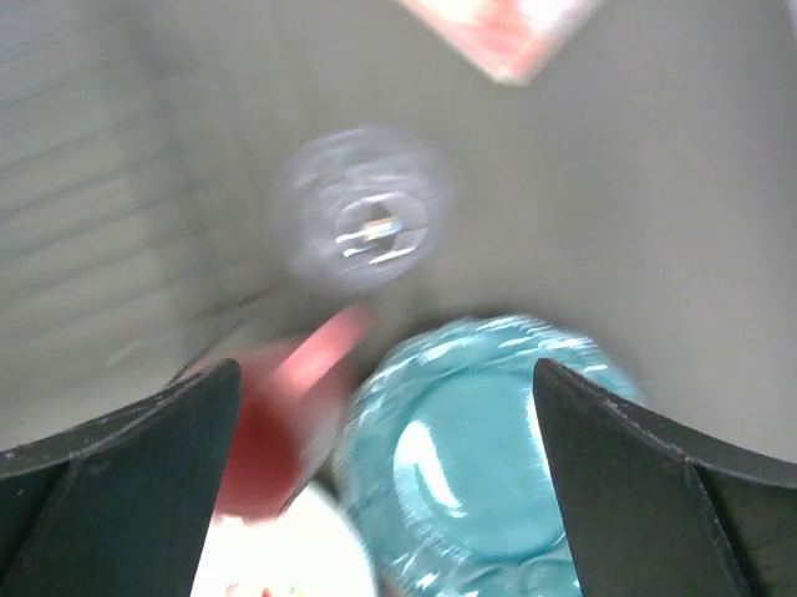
(1) Could you estimate how far the teal plate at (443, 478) is from the fingertips of the gripper?
Solution: 9 inches
